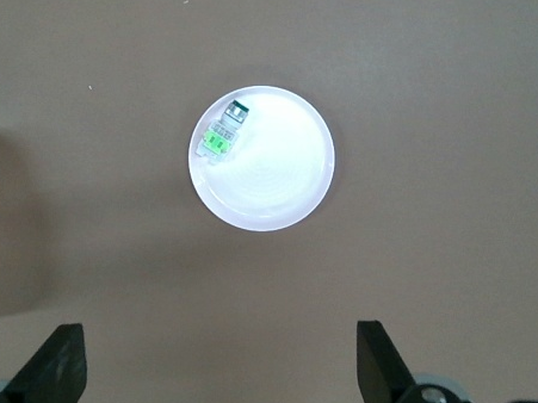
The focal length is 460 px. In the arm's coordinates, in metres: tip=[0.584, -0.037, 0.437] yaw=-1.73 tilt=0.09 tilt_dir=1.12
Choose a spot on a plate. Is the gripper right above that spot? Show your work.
Plate: pixel (271, 179)
Spot straight below the gripper: (270, 178)
Offset right in the picture ≈ 0.001 m
Offset up in the picture ≈ -0.002 m
Picture right, in the arm's axes = (cos(yaw), sin(yaw)) = (cos(-1.73), sin(-1.73)) = (-0.159, -0.987)
Picture up, in the arm's axes = (-sin(yaw), cos(yaw)) = (0.987, -0.159)
Move = offset right × picture right + offset up × picture up = 0.001 × (-0.159, -0.987) + (-0.002) × (0.987, -0.159) = (-0.002, -0.001) m
Goal = tip + move = (0.584, -0.037) + (-0.002, -0.001) = (0.582, -0.038) m
Length of the move = √((-0.002)² + (-0.001)²) = 0.002 m
Lined up (within 0.02 m)? 0.002 < 0.02, so yes
